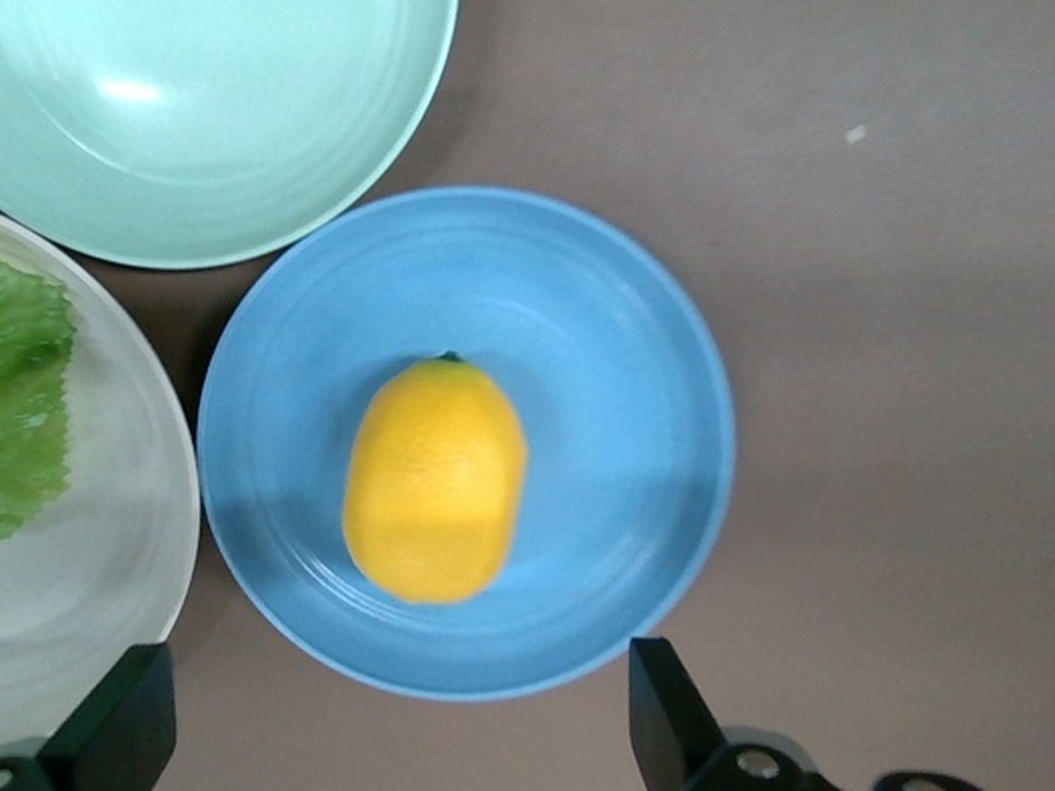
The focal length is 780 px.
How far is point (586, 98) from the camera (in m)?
0.288
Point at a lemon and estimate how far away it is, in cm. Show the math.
Pixel: (440, 448)
Edges: (414, 602), (455, 356)
Size in pixels = √((455 − 414)² + (602 − 356)²) = 249 px
Actual size ≈ 8.6 cm
Depth = focal length × actual size / size in pixels = 780 × 8.6 / 249 = 26.9 cm
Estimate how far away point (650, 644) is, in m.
0.142
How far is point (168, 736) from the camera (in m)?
0.147
